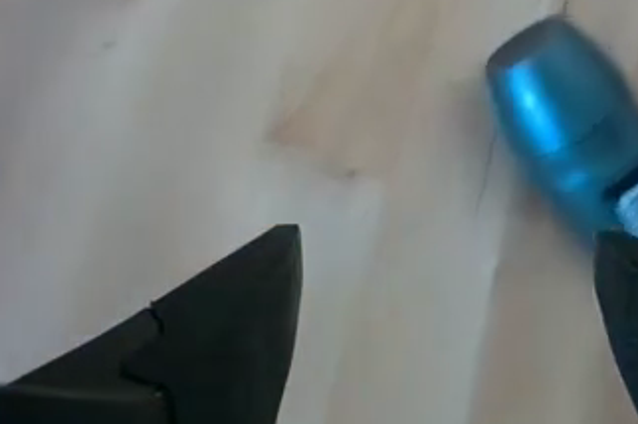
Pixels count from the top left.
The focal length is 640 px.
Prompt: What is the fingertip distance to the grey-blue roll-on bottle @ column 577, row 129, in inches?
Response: 4.1 in.

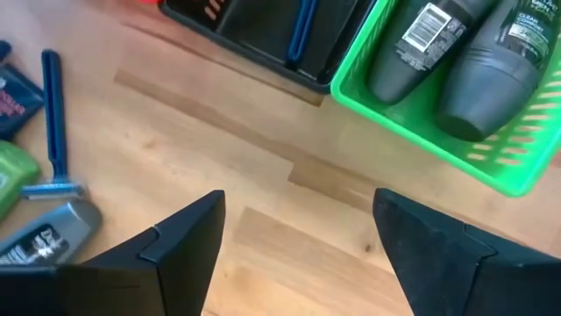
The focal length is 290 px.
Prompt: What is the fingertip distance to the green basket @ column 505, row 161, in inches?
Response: 5.0 in.

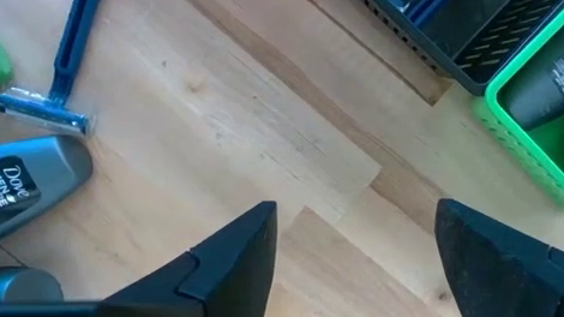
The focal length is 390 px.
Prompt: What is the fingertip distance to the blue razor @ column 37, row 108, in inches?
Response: 7.4 in.

